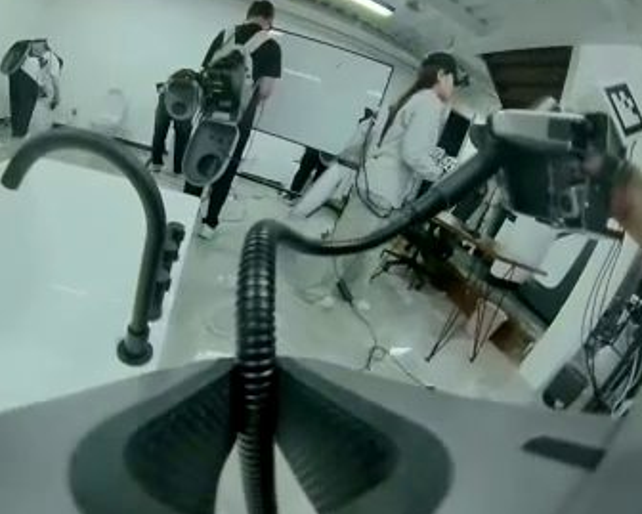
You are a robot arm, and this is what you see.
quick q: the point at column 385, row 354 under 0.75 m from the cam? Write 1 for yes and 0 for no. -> 0
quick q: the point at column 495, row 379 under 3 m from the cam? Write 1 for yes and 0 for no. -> 1
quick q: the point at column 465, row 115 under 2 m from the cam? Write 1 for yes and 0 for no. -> 0
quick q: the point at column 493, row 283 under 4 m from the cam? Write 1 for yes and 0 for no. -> 1
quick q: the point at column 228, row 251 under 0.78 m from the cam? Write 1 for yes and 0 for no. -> 0
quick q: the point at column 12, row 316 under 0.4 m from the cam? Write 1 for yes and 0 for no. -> 0
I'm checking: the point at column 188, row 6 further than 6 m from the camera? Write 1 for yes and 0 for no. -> 0
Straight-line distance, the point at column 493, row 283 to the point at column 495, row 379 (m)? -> 1.1 m
